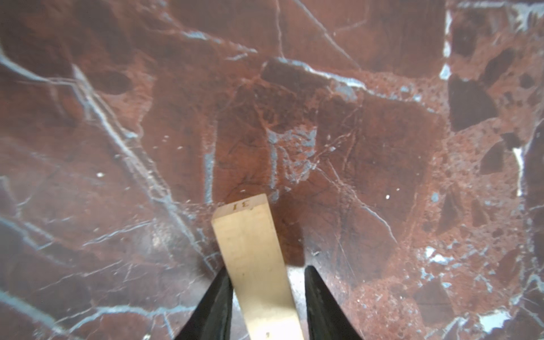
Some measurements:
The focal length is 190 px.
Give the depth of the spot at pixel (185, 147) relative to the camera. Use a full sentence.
The z-distance from the camera to the spot at pixel (185, 147) is 0.088 m.

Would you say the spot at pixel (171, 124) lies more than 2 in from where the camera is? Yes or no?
yes

